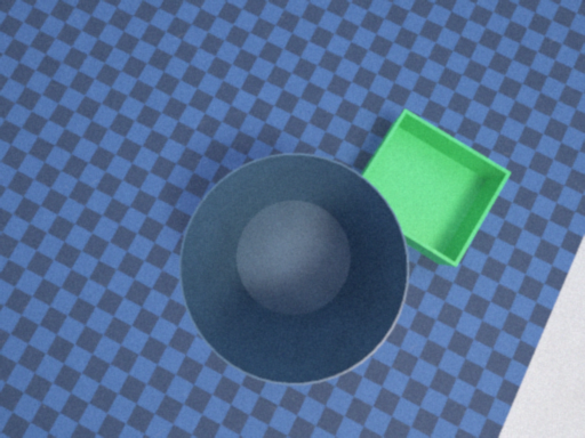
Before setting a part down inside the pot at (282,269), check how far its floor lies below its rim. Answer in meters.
0.146
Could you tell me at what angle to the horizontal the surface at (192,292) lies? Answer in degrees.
89
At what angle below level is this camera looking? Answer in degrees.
85
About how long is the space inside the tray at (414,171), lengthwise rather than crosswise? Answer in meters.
0.149
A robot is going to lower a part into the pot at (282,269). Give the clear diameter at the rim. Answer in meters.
0.189
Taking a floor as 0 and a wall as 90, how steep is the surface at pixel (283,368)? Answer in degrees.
89
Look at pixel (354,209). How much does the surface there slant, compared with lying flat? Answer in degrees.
83
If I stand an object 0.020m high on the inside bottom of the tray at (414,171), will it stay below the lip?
yes
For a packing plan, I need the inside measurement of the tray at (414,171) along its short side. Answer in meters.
0.133
